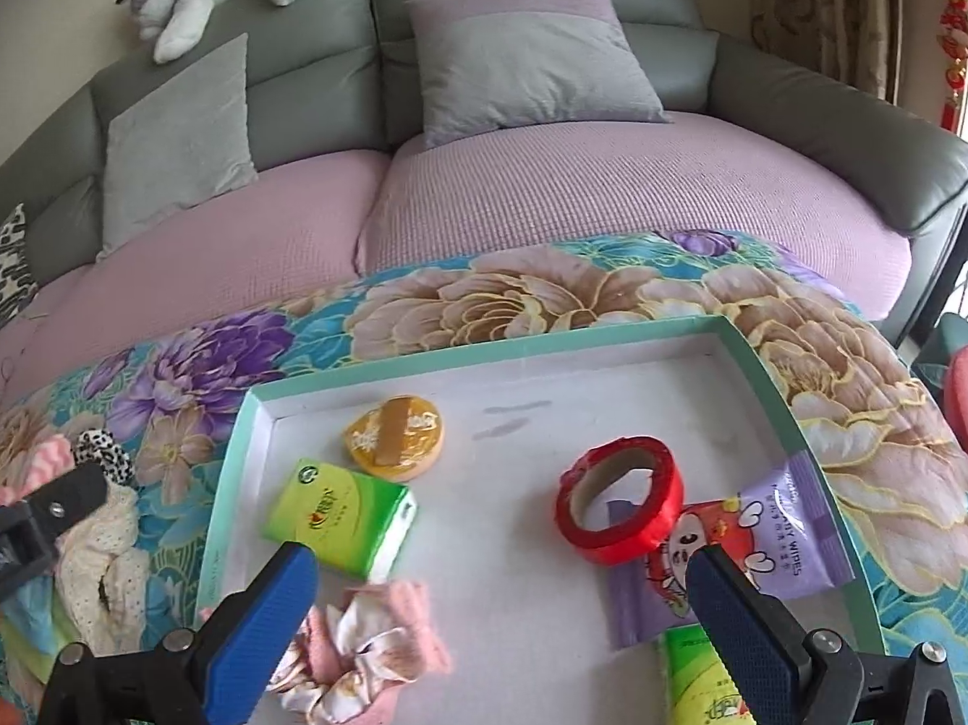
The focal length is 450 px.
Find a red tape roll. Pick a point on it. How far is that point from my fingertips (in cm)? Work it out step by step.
Where the fingertips would meet: pixel (501, 538), depth ≈ 12.9 cm
Red tape roll: pixel (604, 465), depth ≈ 19.6 cm
Forward = object depth - fingertip depth = 19.6 - 12.9 = 6.7 cm
Right of the fingertips ≈ 4.7 cm
Down from the fingertips ≈ -1.4 cm
Straight-line distance = sqrt(forward^2 + right^2 + down^2) = sqrt(6.7^2 + 4.7^2 + (-1.4)^2) = 8.3 cm
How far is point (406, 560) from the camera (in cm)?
19.9
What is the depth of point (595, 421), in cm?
23.5
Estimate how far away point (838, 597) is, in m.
0.144
